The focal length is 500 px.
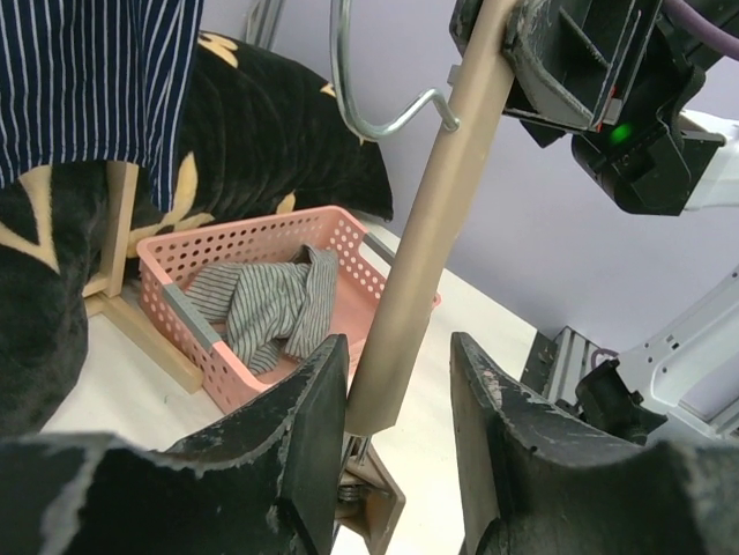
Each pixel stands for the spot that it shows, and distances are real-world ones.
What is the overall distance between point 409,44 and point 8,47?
0.654m

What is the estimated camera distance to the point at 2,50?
0.254 metres

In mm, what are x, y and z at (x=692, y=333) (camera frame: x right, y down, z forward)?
(320, 56, 470)

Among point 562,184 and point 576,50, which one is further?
point 562,184

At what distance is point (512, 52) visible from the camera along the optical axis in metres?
0.148

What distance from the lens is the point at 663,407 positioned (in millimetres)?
492

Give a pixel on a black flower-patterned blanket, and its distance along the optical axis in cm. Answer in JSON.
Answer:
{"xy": [255, 127], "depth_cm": 59.4}

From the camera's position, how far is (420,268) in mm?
150

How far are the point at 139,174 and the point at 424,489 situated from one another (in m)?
0.406

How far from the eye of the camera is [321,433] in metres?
0.098

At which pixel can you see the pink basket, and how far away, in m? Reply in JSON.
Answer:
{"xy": [191, 335], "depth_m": 0.484}

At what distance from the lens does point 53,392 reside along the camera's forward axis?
394 mm

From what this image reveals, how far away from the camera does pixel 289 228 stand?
65.0 centimetres

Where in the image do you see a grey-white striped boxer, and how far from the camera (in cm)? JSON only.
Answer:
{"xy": [266, 301], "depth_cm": 55.8}

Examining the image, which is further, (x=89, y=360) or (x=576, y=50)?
(x=89, y=360)

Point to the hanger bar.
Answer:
(415, 266)

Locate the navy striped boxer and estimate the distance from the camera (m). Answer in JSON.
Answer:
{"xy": [35, 93], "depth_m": 0.274}

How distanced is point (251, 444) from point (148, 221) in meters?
0.476

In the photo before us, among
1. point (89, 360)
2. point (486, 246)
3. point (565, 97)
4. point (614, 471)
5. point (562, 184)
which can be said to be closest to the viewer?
point (614, 471)

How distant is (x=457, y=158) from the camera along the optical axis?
151 millimetres

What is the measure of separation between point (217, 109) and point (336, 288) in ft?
0.816

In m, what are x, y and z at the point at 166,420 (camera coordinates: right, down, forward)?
(-0.180, 0.128, 0.458)
